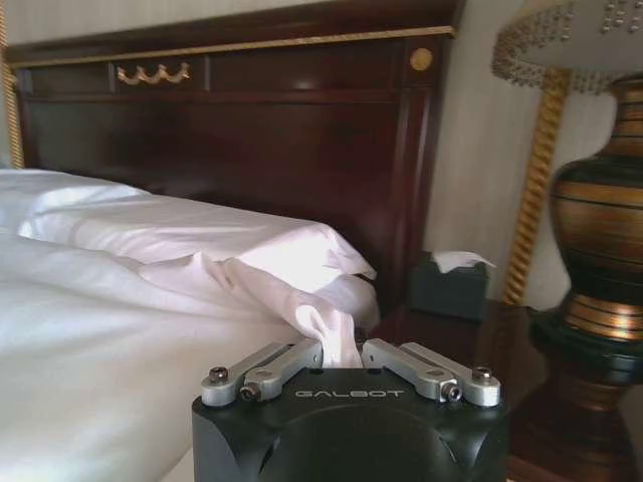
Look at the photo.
Please report the distance between the lens and the point at (291, 106).
=> 99.7 cm
Please report the distance between the lens and the point at (421, 93).
=> 80.9 cm
Please report the distance between the lens and the point at (472, 235).
=> 87.8 cm
Please report the distance between the lens and the point at (39, 111).
=> 163.1 cm
Please report the distance between the lens and the point at (519, 129).
=> 79.3 cm
Please report the distance between the lens and the point at (379, 29).
=> 83.1 cm
The point at (472, 235) and the point at (39, 111): distance?
=> 177.3 cm
